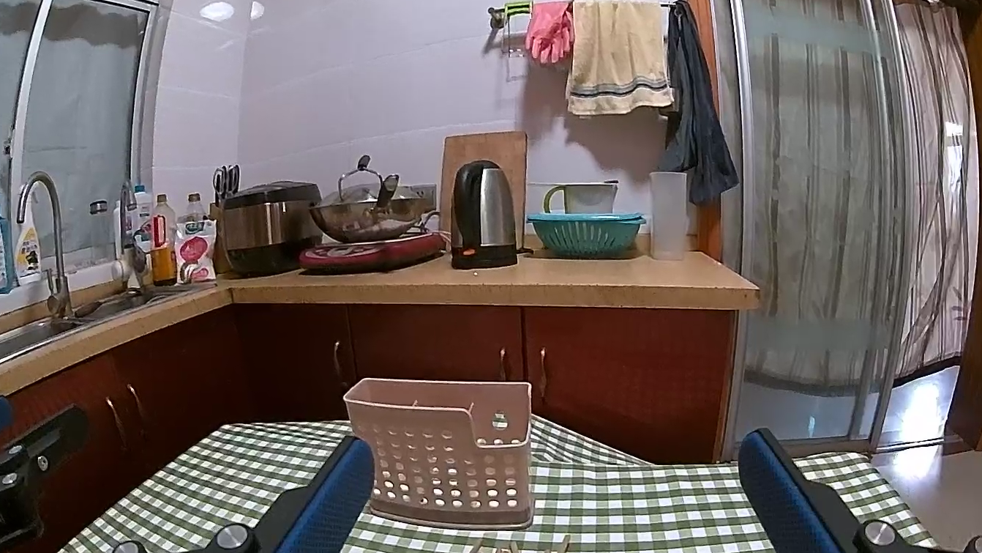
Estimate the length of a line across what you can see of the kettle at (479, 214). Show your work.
Actual size: about 13.8 cm
Edges: (451, 214), (514, 214)
Size in pixels = 514 - 451 = 63 px
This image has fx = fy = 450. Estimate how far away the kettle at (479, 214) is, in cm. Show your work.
Distance from the camera = focal length * actual size / size in pixels = 450 * 13.8 / 63 = 98.6 cm
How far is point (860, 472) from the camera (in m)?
0.468
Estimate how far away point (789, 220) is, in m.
1.457
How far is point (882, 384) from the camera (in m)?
1.403
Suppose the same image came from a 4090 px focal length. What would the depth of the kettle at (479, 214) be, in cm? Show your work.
Distance from the camera = focal length * actual size / size in pixels = 4090 * 13.8 / 63 = 895.9 cm
